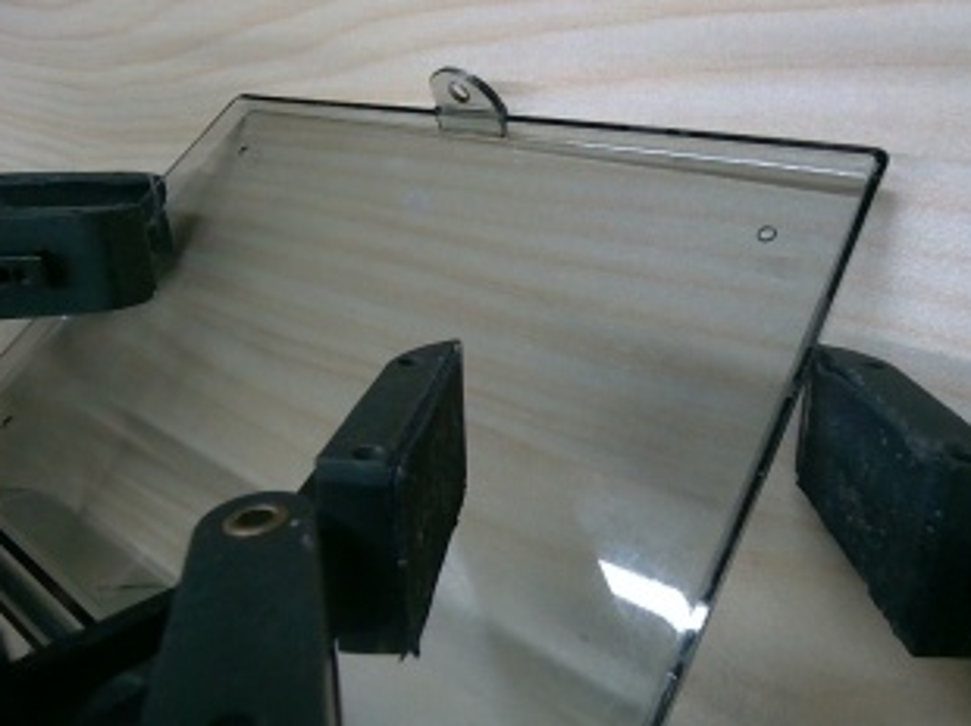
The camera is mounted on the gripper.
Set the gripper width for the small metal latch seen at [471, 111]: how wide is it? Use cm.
1.3 cm.
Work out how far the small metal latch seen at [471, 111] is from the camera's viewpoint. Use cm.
16.0 cm.
